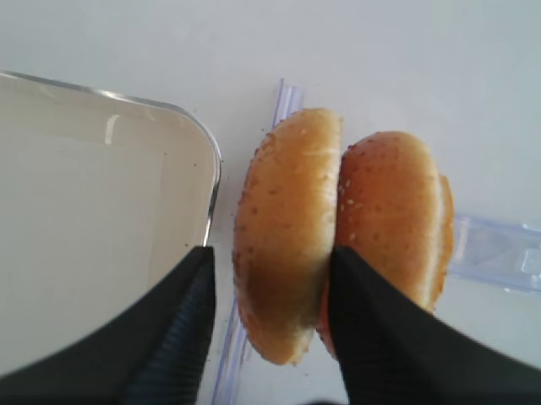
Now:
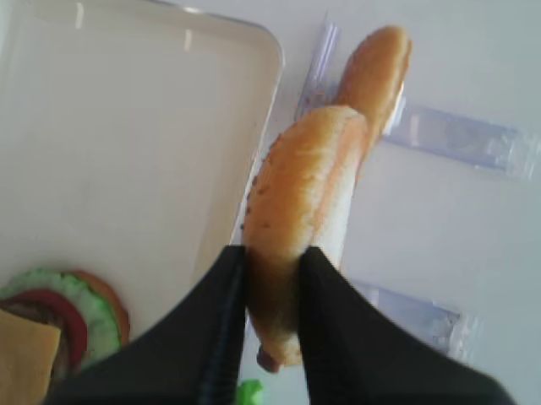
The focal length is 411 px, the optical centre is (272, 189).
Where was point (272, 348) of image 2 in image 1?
moved
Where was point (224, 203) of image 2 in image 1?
hidden
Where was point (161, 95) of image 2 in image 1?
[37, 214]
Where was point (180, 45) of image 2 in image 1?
[57, 135]
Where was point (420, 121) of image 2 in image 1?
hidden
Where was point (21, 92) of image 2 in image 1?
out of view
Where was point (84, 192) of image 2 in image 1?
out of view
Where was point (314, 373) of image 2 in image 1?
on the gripper
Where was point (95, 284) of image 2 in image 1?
out of view
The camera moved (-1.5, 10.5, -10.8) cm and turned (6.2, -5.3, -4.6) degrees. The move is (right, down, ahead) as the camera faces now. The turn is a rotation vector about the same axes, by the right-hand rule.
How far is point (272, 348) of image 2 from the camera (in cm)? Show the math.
Same point in image 1: it moved, so can't triangulate
Depth by eye ≈ 12.9 cm
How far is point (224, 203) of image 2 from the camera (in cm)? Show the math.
Same point in image 1: hidden, so can't triangulate
Depth by eye ≈ 33.5 cm
